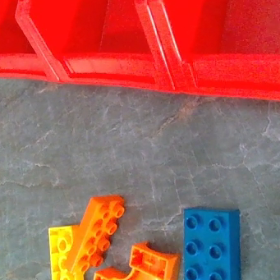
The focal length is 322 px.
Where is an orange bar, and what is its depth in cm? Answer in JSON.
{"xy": [95, 235], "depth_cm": 25.2}
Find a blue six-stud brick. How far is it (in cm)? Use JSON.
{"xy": [211, 248], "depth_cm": 19.7}
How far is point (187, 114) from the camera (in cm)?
24.3
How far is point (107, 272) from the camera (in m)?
0.256
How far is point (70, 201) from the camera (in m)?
0.305
